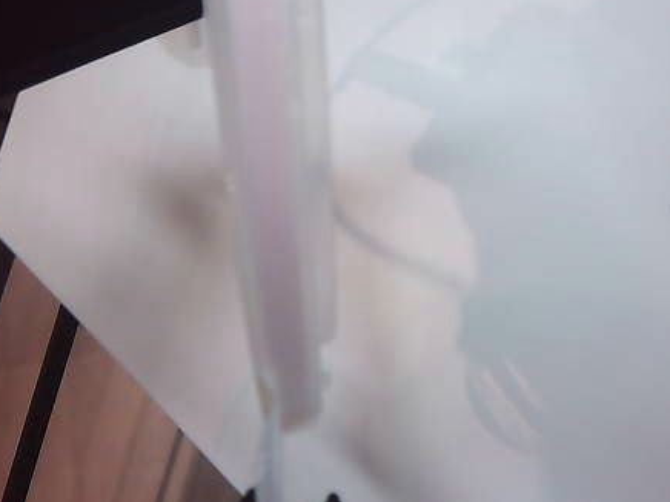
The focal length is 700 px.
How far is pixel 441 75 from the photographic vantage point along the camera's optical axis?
0.253m

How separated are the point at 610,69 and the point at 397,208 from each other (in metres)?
0.088

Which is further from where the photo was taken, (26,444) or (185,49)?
(26,444)

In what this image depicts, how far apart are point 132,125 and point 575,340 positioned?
33.2 cm

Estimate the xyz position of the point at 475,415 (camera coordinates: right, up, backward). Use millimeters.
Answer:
(44, -52, -221)

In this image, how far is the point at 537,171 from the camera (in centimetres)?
21.7

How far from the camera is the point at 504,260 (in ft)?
0.722

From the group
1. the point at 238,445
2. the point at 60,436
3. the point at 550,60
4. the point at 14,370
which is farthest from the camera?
the point at 14,370

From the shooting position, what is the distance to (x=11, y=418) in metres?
1.960

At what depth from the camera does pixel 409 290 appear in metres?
0.250

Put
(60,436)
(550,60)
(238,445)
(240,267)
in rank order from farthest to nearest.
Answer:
(60,436) → (240,267) → (238,445) → (550,60)

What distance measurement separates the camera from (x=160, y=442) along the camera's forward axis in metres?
1.506

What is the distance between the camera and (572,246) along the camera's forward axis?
0.669ft

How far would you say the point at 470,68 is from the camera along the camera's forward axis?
0.799 feet

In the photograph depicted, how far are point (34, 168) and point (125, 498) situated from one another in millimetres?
1207

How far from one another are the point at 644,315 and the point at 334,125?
0.152 m

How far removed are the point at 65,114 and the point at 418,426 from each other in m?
0.408

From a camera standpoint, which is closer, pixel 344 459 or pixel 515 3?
pixel 515 3

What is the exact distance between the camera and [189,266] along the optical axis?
0.362 m

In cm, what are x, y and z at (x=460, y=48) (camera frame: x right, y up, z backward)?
(4.5, 7.3, -24.9)

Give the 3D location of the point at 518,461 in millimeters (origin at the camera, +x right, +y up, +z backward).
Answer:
(54, -62, -207)

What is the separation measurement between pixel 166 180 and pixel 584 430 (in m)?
0.278

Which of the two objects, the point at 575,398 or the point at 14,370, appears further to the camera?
the point at 14,370
